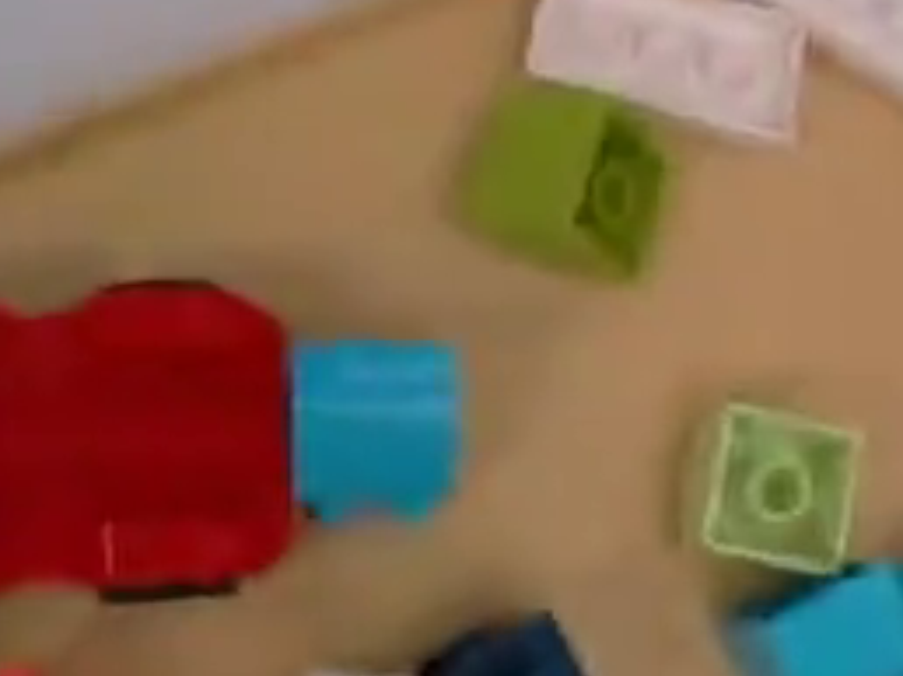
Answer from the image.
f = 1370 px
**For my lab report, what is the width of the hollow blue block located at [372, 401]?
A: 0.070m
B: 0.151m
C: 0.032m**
C

